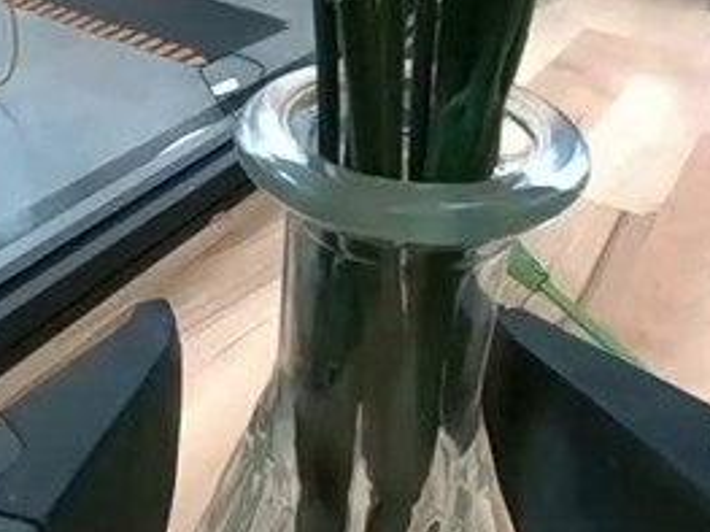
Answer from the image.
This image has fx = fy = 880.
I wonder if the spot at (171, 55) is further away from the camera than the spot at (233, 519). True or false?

True

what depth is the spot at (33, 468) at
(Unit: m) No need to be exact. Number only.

0.06

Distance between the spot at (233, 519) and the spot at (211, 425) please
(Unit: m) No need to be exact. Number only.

0.14

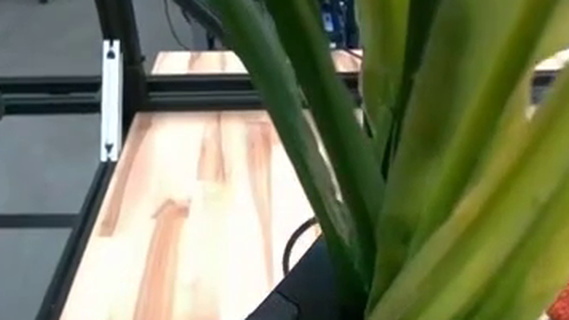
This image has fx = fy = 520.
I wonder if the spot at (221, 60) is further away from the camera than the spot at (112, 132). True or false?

True

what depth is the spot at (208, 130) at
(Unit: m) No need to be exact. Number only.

0.70

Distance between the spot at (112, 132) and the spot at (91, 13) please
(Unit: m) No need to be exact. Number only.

2.86

